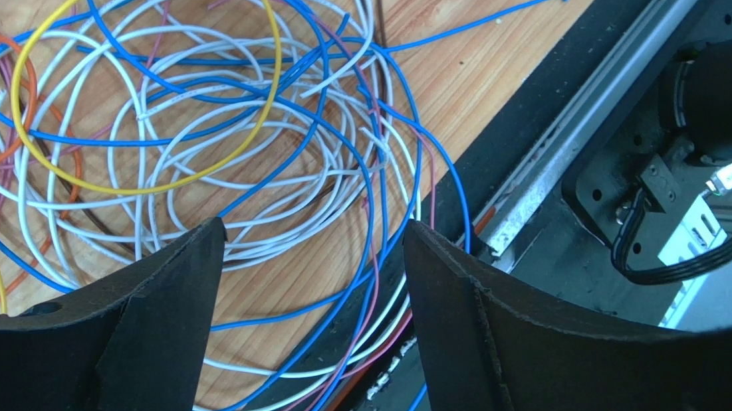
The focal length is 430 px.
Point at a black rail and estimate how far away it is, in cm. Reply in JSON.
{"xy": [572, 115], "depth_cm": 22.9}
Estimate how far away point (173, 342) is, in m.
0.098
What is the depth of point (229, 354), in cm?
17.0
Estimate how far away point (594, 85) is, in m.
0.234
